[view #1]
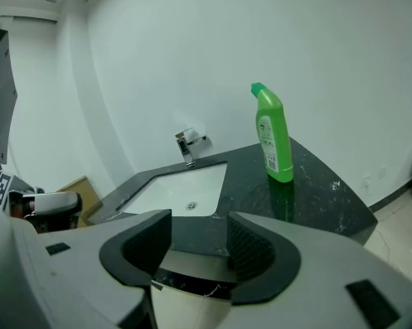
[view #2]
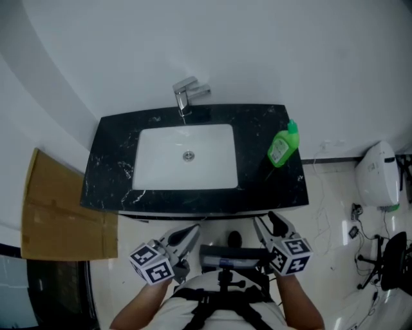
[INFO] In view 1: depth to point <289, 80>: 41.1 centimeters
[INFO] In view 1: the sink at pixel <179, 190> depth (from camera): 52.3 centimeters
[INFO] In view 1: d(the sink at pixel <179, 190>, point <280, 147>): 41.6 centimeters
